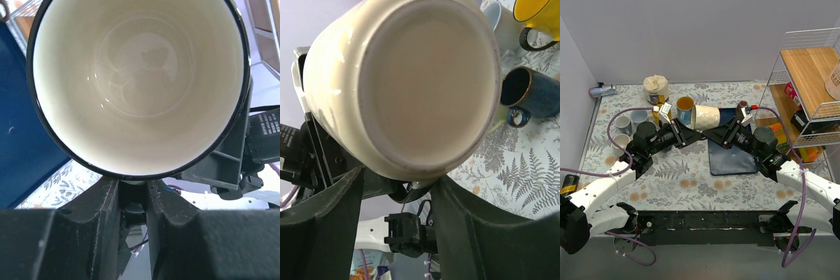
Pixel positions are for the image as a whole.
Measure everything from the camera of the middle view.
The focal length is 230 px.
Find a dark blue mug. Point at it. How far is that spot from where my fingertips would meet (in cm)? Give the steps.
Where the fingertips would meet: at (396, 172), depth ≈ 14.9 cm
Dark blue mug: at (532, 93), depth ≈ 31.4 cm
Ahead = object depth - fingertip depth = 31.4 - 14.9 = 16.5 cm
Right of the fingertips ≈ 18.6 cm
Down from the fingertips ≈ -8.7 cm
Straight-line distance = sqrt(ahead^2 + right^2 + down^2) = sqrt(16.5^2 + 18.6^2 + (-8.7)^2) = 26.3 cm
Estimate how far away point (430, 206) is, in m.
0.654
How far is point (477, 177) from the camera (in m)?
0.493
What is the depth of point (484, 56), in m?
0.101
